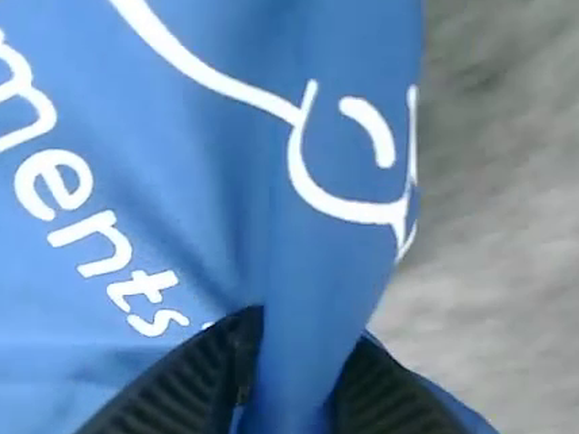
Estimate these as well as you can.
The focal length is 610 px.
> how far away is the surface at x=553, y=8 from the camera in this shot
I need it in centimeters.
Around 12.8 centimeters.
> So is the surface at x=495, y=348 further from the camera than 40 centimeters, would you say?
Nope.
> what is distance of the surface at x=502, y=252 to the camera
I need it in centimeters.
I'd estimate 15.7 centimeters.
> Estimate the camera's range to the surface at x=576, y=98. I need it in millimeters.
Depth: 136 millimeters.
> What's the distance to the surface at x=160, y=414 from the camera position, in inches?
That's 3.9 inches.
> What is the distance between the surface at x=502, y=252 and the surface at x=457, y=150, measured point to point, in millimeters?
It comes to 32 millimeters.
